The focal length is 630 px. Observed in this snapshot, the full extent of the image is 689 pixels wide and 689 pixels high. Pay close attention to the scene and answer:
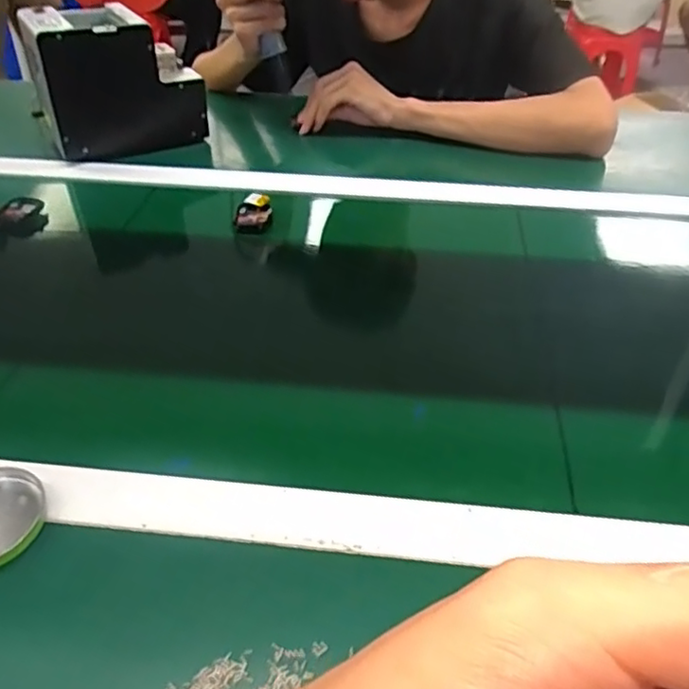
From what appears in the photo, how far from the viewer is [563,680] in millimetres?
96

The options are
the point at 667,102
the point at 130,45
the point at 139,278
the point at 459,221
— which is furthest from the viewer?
the point at 667,102

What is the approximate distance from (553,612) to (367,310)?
3.039 feet

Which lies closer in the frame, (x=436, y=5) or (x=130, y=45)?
(x=130, y=45)

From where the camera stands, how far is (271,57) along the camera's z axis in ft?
2.752

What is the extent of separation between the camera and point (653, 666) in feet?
0.310

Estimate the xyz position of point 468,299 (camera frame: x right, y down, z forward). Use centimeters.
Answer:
(20.9, -7.6, 106.8)

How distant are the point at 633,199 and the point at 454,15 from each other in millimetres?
372

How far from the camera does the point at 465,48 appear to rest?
92.4cm

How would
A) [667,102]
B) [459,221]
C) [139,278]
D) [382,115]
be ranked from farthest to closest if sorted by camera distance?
[667,102] > [459,221] > [139,278] > [382,115]

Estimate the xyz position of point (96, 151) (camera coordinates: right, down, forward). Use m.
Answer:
(-0.301, -0.233, 0.764)

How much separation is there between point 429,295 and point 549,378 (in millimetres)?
241

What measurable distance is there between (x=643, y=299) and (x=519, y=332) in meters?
0.194

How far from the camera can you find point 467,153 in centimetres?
83.7

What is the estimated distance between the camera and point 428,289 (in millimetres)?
1064

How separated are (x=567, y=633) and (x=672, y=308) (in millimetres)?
968

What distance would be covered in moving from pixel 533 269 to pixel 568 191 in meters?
0.236

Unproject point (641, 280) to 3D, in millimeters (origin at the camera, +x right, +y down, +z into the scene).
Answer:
(455, -98, 967)

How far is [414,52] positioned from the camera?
0.954 metres

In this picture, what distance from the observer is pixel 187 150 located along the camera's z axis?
0.823 meters

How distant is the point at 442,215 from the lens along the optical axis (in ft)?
3.363

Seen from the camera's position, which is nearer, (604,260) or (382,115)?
(382,115)
